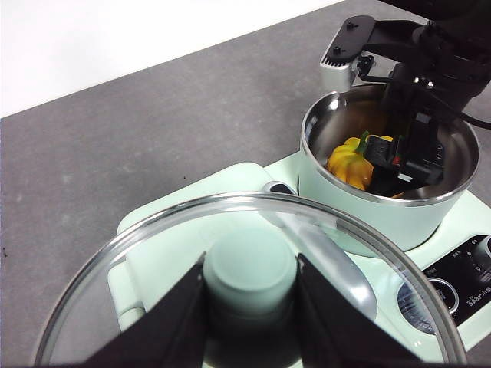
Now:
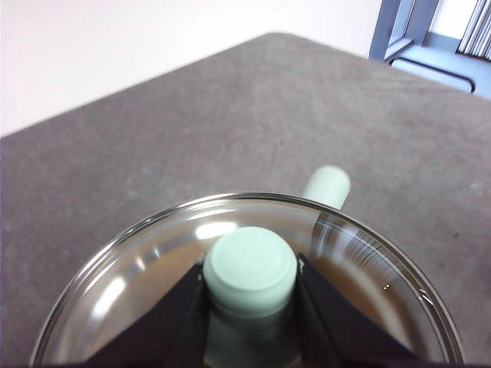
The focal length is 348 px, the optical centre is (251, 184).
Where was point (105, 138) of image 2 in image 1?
[279, 54]
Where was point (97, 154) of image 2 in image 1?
[274, 65]
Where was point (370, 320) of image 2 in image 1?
on the gripper
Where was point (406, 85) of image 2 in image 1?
out of view
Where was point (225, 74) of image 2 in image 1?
[376, 12]
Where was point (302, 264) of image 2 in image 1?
on the gripper
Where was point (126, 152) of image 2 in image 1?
[294, 66]
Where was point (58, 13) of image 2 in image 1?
out of view
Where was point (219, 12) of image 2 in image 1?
out of view
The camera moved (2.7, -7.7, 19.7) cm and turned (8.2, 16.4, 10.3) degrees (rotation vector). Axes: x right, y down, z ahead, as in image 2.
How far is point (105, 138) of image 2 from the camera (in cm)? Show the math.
In image 1: (279, 54)
Lens distortion: small
With the camera's turn undone = (279, 54) rotated by (-8.2, -16.4, -10.3) degrees = (160, 112)
Disparity in x = 160 - 105 = 55 px
Pixels from centre = 160 - 251 = -91 px
Depth = (focal length * move right - pixels from centre * move ahead) / disparity = (348 * 2.7 - (-91) * 19.7) / 55 = (939.6 - (-1792.7)) / 55 = 2732.3 / 55 = 49.7 cm
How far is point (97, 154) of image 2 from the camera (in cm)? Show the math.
In image 1: (274, 65)
Lens distortion: small
With the camera's turn undone = (274, 65) rotated by (-8.2, -16.4, -10.3) degrees = (157, 123)
Disparity in x = 157 - 97 = 60 px
Pixels from centre = 157 - 251 = -94 px
Depth = (focal length * move right - pixels from centre * move ahead) / disparity = (348 * 2.7 - (-94) * 19.7) / 60 = (939.6 - (-1851.8)) / 60 = 2791.4 / 60 = 46.5 cm
